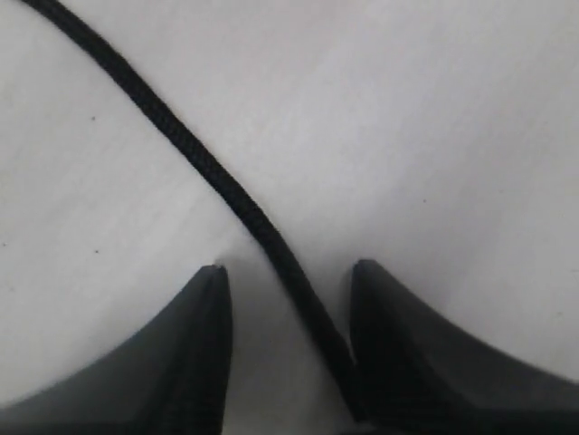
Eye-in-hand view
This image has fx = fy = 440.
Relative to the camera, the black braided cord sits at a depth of 11.8 centimetres.
